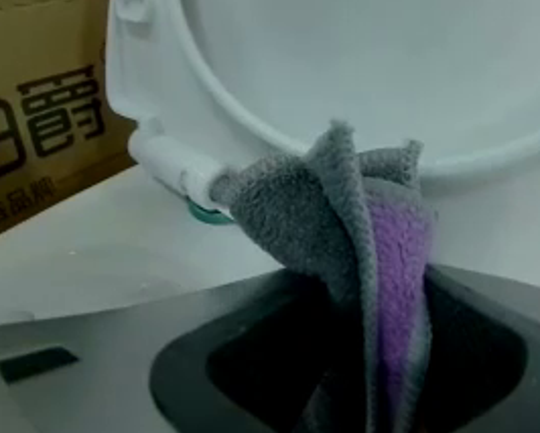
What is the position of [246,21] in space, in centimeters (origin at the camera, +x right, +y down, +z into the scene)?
(-1.7, -9.2, 13.4)

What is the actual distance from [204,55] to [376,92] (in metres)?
0.108

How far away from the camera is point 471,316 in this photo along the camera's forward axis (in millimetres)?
72

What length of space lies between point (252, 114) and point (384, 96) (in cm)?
7.2

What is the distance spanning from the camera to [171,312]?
85 millimetres

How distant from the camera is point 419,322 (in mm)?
93

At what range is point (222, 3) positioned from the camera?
0.138 meters

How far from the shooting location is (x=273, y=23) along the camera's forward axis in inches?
4.90

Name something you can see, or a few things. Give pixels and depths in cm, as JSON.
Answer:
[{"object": "grey-and-purple cloth", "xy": [370, 236], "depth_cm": 8.7}]

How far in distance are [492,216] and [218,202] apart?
0.147 metres

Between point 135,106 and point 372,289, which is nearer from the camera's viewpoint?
point 372,289

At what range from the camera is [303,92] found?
13.2 centimetres

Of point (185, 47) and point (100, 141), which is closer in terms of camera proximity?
point (185, 47)

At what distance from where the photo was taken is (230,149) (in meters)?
0.180

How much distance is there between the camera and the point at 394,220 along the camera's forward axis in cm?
8.9

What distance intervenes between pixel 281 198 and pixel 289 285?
0.089 ft

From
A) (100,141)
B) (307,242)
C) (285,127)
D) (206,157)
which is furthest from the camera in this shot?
(100,141)

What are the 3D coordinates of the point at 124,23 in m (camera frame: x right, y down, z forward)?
(-0.110, -0.123, 0.189)
